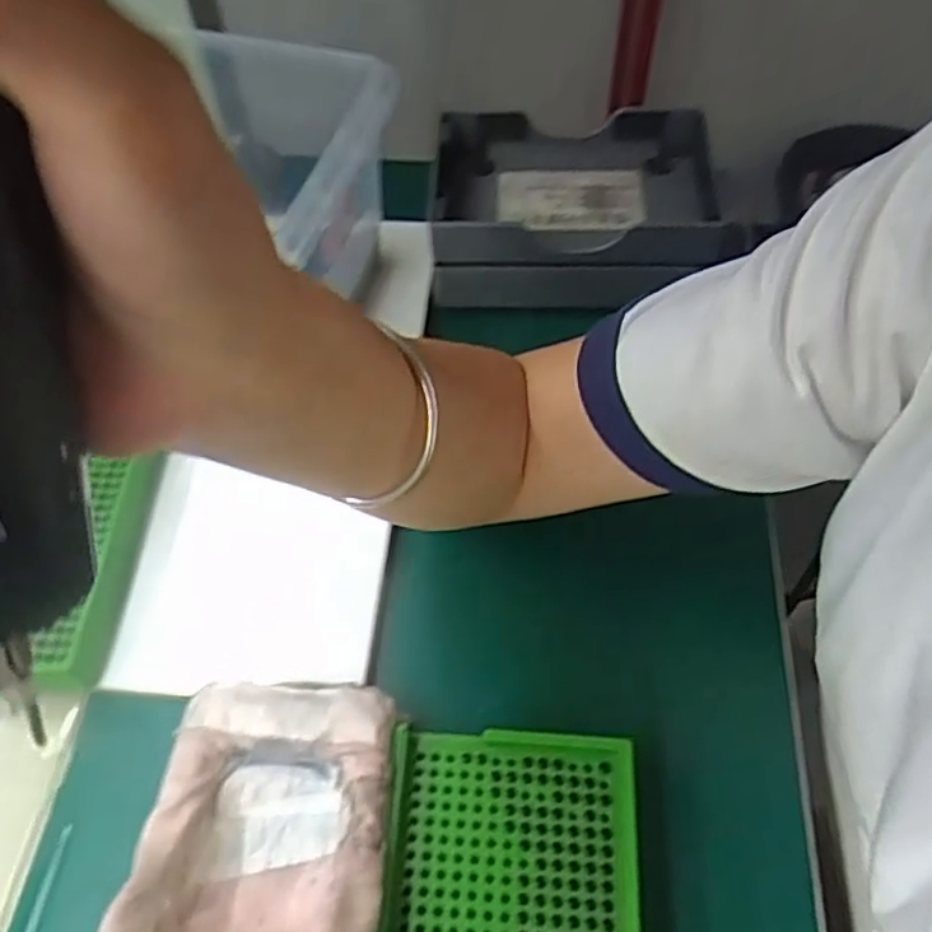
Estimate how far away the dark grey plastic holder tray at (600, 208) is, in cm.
45.9
